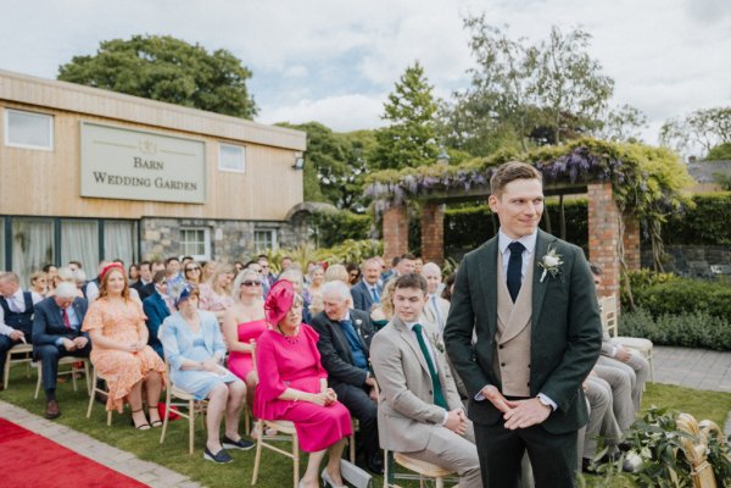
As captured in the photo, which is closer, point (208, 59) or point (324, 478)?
point (324, 478)

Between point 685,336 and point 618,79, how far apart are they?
10.8 meters

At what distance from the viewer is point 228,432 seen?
4.79 metres

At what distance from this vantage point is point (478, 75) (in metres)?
17.7

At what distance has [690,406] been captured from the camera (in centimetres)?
546

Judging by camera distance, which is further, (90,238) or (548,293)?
(90,238)

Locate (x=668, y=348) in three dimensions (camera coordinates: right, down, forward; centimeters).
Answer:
(483, 166, 852)

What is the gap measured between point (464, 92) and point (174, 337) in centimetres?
1551

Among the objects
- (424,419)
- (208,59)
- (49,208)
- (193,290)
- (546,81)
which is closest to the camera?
(424,419)

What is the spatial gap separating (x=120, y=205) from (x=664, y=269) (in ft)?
41.2

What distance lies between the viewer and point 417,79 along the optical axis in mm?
28031

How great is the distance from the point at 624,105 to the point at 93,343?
18.4 m

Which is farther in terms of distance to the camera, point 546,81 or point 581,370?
point 546,81

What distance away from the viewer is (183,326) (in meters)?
4.96

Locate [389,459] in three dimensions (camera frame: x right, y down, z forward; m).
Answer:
(0.15, 1.36, 3.39)

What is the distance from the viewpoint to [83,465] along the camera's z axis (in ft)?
14.1

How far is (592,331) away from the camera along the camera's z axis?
2.04 metres

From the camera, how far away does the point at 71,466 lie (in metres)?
4.27

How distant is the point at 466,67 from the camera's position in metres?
17.8

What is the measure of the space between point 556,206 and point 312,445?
1152 centimetres

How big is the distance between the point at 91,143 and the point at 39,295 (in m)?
5.85

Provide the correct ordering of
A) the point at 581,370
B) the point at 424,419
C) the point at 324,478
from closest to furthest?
1. the point at 581,370
2. the point at 424,419
3. the point at 324,478

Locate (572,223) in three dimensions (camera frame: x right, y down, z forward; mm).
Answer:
(5236, -510, 13539)
